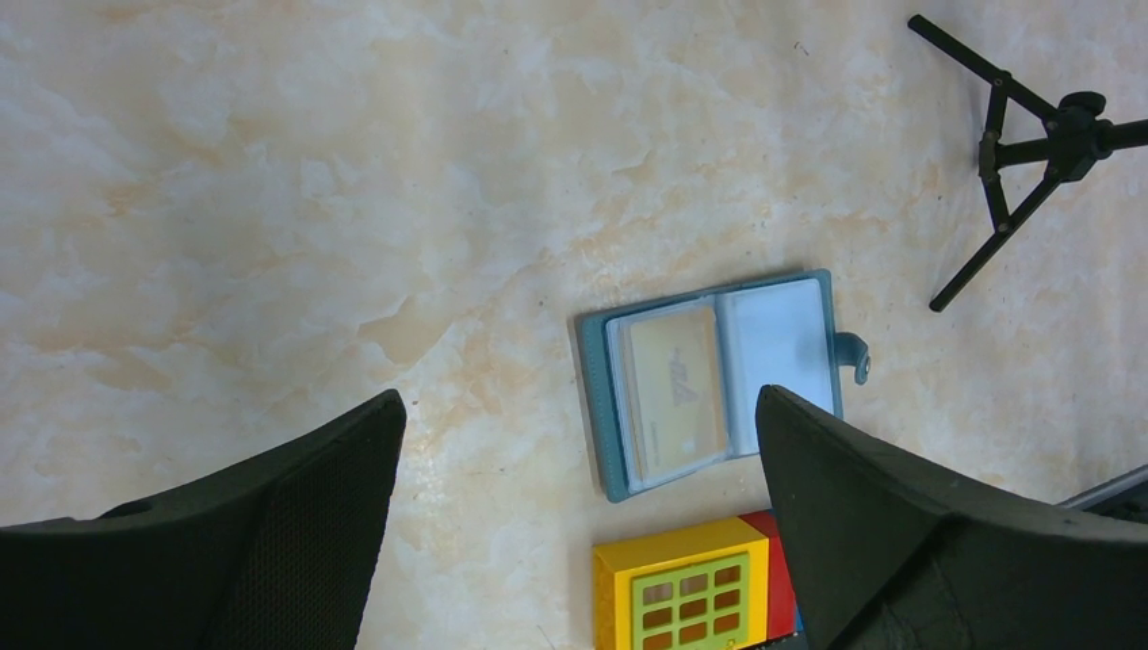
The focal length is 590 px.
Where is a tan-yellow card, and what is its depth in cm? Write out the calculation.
Pixel: (680, 409)
Edges: (668, 316), (682, 467)
Size in the image = sqrt((682 - 668)^2 + (467 - 316)^2) = 152 px
Physical size: about 8.6 cm
Depth = focal length * physical size / size in the image = 590 * 8.6 / 152 = 33.4 cm
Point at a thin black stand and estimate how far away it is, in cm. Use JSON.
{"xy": [1082, 138], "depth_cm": 33.3}
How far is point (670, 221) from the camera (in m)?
0.33
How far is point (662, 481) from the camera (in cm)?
32.6
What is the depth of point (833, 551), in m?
0.10
